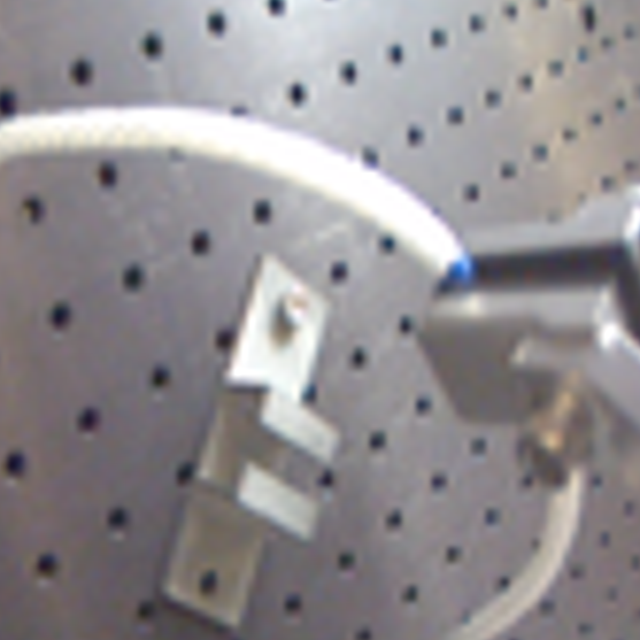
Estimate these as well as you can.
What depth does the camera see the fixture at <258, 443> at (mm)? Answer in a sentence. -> I'd say 243 mm.
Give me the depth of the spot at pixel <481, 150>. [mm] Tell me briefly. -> Roughly 335 mm.
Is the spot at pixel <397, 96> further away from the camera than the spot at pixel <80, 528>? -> yes
